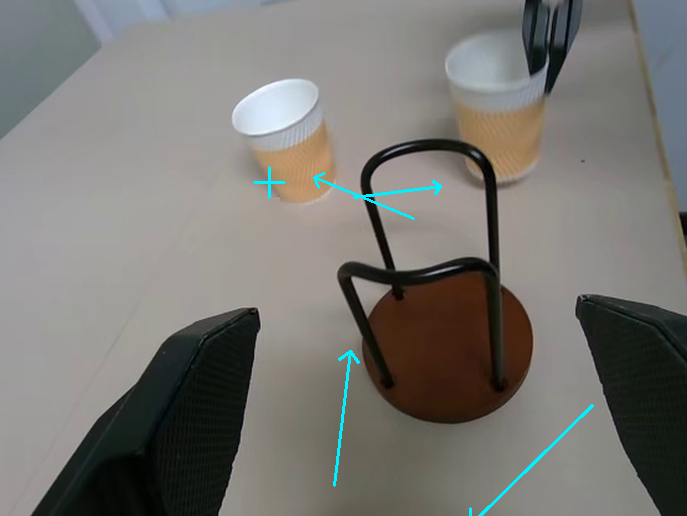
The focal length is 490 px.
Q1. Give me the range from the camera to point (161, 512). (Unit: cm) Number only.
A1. 6.3

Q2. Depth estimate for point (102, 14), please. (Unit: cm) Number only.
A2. 87.1

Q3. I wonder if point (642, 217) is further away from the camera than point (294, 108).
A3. no

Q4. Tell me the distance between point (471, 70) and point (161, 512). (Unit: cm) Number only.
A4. 34.9

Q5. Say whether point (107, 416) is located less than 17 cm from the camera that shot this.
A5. yes

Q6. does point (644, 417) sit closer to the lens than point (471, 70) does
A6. yes

